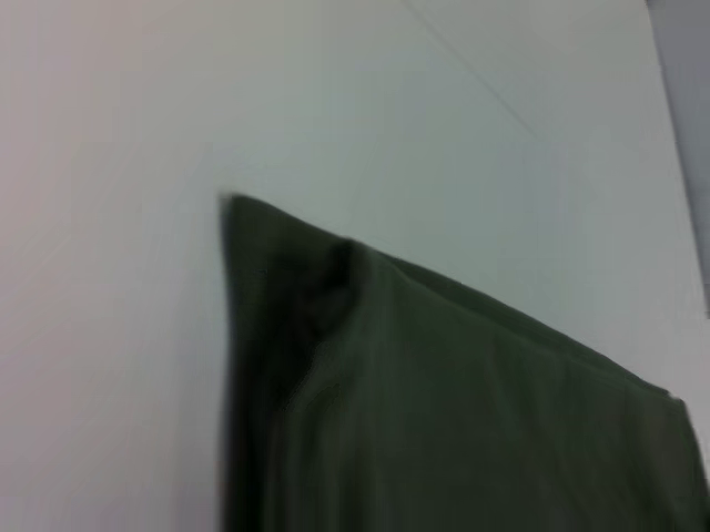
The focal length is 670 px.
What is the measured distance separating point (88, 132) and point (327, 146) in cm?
12.6

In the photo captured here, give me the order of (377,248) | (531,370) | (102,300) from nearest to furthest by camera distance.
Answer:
(102,300) < (377,248) < (531,370)

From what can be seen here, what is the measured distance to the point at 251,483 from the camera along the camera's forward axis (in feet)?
0.76

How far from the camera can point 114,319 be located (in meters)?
0.21

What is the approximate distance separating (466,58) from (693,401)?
0.47 m

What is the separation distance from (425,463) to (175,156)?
171 mm

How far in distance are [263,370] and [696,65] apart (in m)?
1.04

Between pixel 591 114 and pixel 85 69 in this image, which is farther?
pixel 591 114

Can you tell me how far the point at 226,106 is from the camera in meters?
0.27

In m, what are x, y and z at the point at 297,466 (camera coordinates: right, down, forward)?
(-0.017, 0.069, 0.240)

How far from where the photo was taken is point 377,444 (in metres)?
0.28

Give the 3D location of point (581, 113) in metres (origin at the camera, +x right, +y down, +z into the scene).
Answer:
(0.234, -0.157, 0.680)

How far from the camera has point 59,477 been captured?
183 millimetres

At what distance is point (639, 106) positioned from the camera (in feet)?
2.97

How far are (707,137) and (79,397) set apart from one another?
1043 millimetres

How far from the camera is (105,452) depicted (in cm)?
19.5

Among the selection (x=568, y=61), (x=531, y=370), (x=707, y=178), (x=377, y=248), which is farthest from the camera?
(x=707, y=178)

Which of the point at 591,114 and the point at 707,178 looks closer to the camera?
the point at 591,114

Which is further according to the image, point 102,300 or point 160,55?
point 160,55

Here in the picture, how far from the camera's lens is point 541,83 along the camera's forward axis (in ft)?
2.00

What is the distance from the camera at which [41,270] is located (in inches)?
7.65

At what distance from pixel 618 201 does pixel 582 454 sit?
0.35 metres

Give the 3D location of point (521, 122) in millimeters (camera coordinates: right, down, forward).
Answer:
(139, -118, 539)
